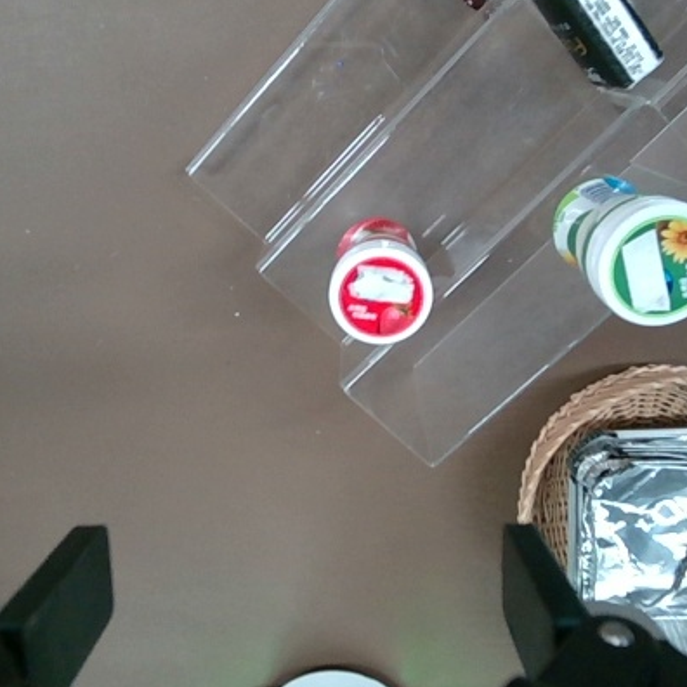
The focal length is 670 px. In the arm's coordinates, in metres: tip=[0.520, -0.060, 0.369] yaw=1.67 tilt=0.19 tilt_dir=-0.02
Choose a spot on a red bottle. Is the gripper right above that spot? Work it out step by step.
Red bottle: pixel (380, 281)
Where the gripper would land: (342, 280)
Offset right in the picture ≈ 0.020 m
Offset up in the picture ≈ -0.001 m
Picture right, in the arm's axes = (cos(yaw), sin(yaw)) = (cos(1.67), sin(1.67)) = (-0.099, 0.995)
Picture up, in the arm's axes = (-sin(yaw), cos(yaw)) = (-0.995, -0.099)
Move = offset right × picture right + offset up × picture up = 0.020 × (-0.099, 0.995) + (-0.001) × (-0.995, -0.099) = (-0.001, 0.020) m
New position = tip + move = (0.520, -0.060) + (-0.001, 0.020) = (0.519, -0.040) m
Distance to move = √((-0.001)² + 0.020²) = 0.02002 m
Lined up (within 0.02 m)? 0.02002 ≥ 0.02, so no
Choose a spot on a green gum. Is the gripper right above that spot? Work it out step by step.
Green gum: pixel (644, 250)
Where the gripper would land: (342, 280)
Offset right in the picture ≈ 0.130 m
Offset up in the picture ≈ 0.029 m
Picture right, in the arm's axes = (cos(yaw), sin(yaw)) = (cos(1.67), sin(1.67)) = (-0.099, 0.995)
Picture up, in the arm's axes = (-sin(yaw), cos(yaw)) = (-0.995, -0.099)
Move = offset right × picture right + offset up × picture up = 0.130 × (-0.099, 0.995) + 0.029 × (-0.995, -0.099) = (-0.042, 0.126) m
New position = tip + move = (0.520, -0.060) + (-0.042, 0.126) = (0.478, 0.066) m
Distance to move = √((-0.042)² + 0.126²) = 0.133 m
Lined up (within 0.02 m)? 0.133 ≥ 0.02, so no
